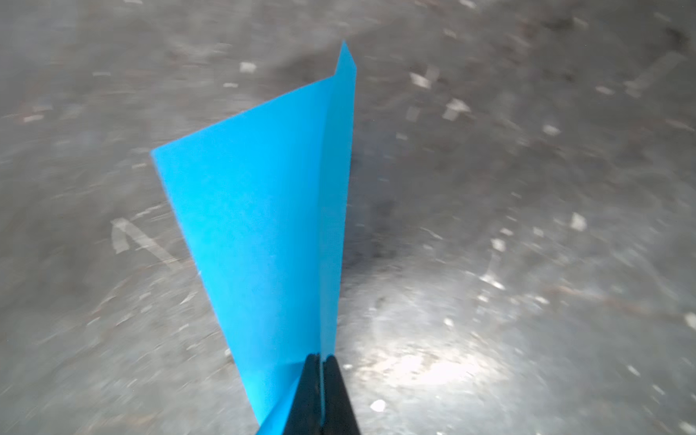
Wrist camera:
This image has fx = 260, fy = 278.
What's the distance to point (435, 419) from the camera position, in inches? The camera is 6.2 inches from point (435, 419).
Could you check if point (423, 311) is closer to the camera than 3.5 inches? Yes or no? No.
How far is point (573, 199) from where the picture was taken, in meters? Roughly 0.143 meters from the viewpoint.
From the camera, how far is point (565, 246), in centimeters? 14.5 centimeters, roughly.
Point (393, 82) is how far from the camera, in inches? 6.1 inches.
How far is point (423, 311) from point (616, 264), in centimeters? roughly 9.3 centimeters
